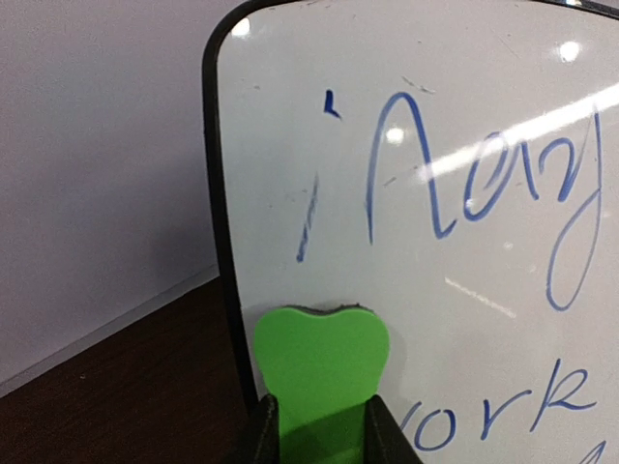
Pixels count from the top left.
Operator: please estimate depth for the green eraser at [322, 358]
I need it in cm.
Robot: 8.7 centimetres
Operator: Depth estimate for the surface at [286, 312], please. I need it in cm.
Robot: 8.9 centimetres
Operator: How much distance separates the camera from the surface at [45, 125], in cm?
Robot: 19.3 centimetres
